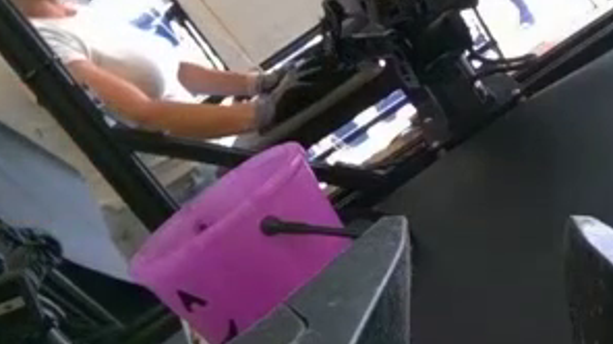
**Question:** How far away does the surface at column 11, row 121 sit from the point where this was shot, in inches? Leave out the unit.
**Answer:** 152.7

**Question:** Quick check: how far is the surface at column 543, row 129 from the surface at column 226, row 208, in inches? Leave out the unit.
**Answer:** 12.6

**Question:** Which is more close to camera, the surface at column 355, row 301 or the surface at column 543, row 129?
**Answer:** surface at column 355, row 301

